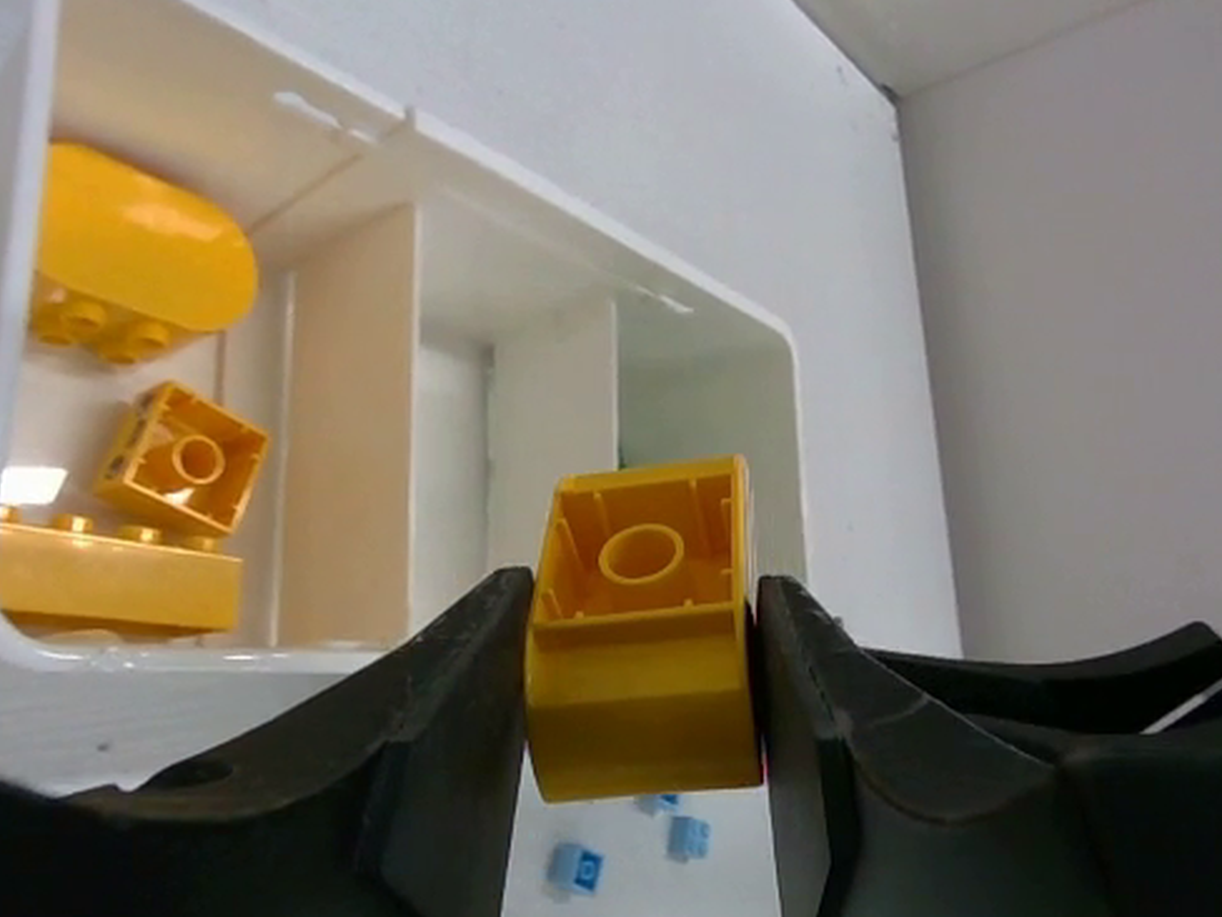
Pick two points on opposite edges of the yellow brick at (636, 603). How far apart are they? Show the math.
Actual size: about 5.2 cm
Opposite edges: (631, 468), (645, 794)
Size in pixels = sqrt((645 - 631)^2 + (794 - 468)^2) = 326 px
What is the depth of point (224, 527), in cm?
26.1
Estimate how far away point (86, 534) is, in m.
0.227
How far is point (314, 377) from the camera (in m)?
0.296
